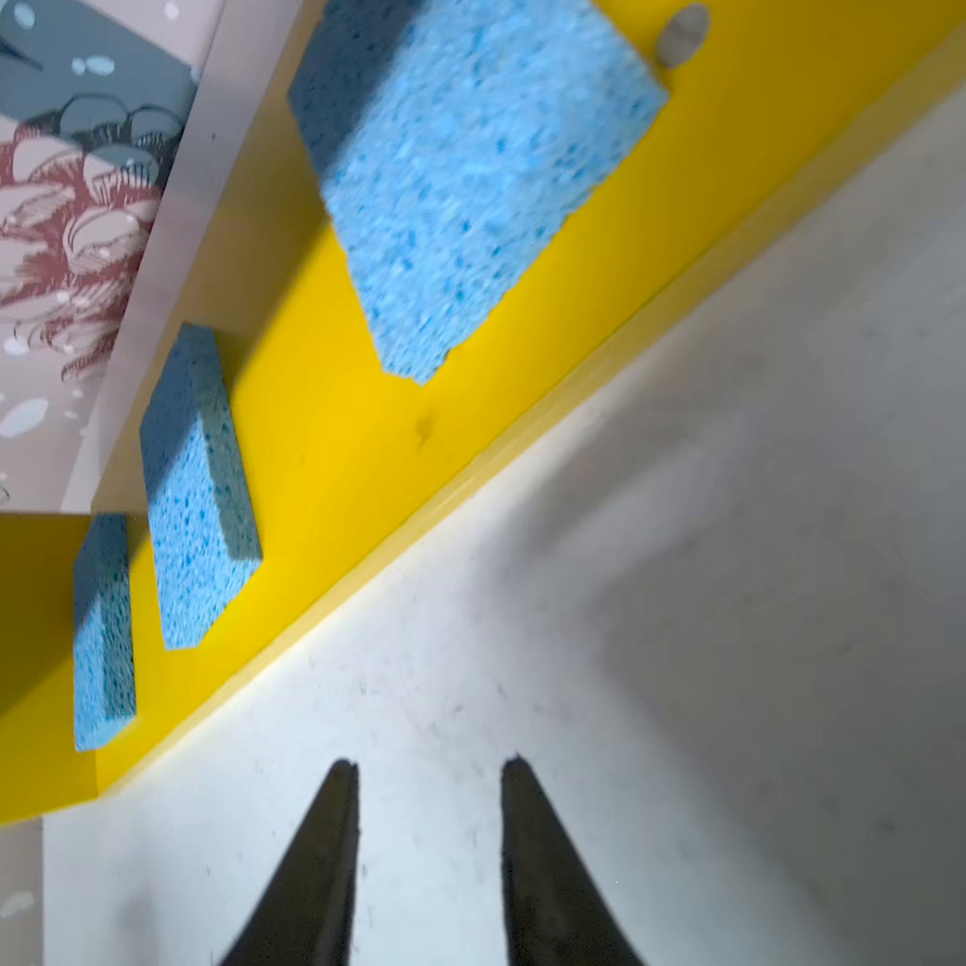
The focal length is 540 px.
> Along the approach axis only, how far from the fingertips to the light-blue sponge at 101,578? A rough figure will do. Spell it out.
twenty centimetres
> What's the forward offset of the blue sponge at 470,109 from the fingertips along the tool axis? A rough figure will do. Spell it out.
eight centimetres
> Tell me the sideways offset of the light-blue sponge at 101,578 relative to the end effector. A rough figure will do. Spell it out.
twenty centimetres left
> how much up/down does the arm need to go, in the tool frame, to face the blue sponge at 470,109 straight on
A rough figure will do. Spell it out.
ten centimetres up
